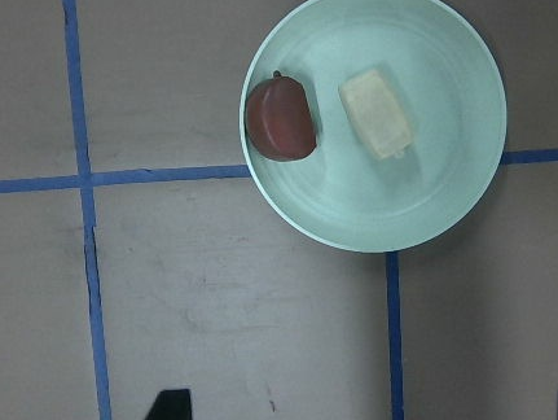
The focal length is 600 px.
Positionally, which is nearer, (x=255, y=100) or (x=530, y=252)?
(x=255, y=100)

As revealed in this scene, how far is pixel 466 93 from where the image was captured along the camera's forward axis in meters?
0.45

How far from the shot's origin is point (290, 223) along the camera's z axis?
0.46m

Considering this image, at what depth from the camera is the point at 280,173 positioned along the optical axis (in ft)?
1.53

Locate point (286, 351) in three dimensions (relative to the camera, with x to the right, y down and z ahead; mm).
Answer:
(7, 116, 496)

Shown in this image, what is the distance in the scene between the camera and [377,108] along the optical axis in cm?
41.8

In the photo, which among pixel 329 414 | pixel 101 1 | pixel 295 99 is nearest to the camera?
pixel 295 99

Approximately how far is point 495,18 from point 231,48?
0.679 ft

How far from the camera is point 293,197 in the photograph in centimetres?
46.7

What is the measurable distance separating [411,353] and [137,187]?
258 millimetres

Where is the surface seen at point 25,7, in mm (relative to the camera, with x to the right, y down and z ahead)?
(-196, -157, 473)

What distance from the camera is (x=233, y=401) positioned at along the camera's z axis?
50.5 cm

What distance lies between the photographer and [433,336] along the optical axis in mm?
485

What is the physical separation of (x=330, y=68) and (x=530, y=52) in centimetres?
15.6

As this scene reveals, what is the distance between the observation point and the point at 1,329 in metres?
0.51

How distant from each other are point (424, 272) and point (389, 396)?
0.11 meters

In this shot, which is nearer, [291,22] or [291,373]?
[291,22]

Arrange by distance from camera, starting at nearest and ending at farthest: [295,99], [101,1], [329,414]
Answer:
[295,99], [101,1], [329,414]

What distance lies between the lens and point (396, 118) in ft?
1.38

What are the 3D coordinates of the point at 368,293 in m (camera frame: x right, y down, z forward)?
(0.072, 0.068, 0.485)

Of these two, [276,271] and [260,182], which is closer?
[260,182]

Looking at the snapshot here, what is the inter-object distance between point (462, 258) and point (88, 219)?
11.88 inches

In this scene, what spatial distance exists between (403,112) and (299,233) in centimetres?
13.0
